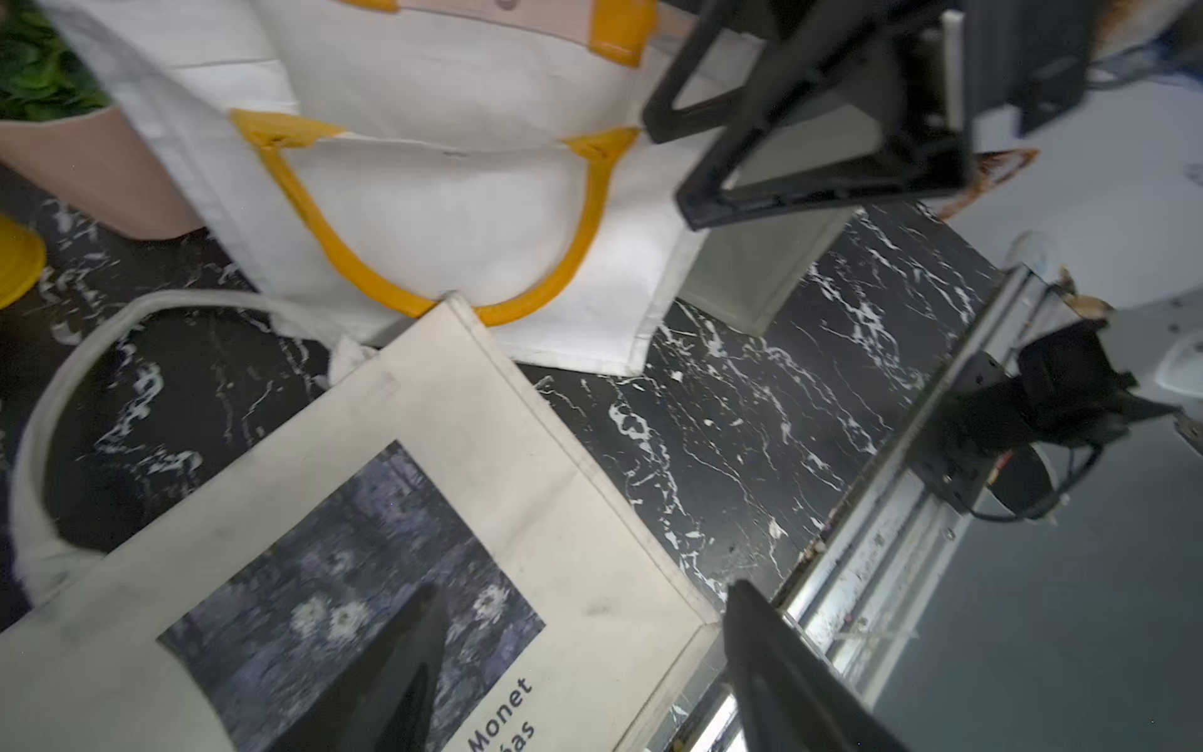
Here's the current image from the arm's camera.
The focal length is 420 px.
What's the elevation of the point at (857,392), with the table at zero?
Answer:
0.0cm
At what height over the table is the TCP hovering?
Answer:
25.2cm
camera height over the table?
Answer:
35.7cm
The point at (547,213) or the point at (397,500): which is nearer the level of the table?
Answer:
the point at (397,500)
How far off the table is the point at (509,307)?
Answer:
7.8cm
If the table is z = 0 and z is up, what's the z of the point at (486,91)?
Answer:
17.8cm
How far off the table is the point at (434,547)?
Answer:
2.7cm
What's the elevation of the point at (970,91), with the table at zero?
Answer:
31.2cm
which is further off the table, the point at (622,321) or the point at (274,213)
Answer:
the point at (274,213)
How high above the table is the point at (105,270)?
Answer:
0.0cm
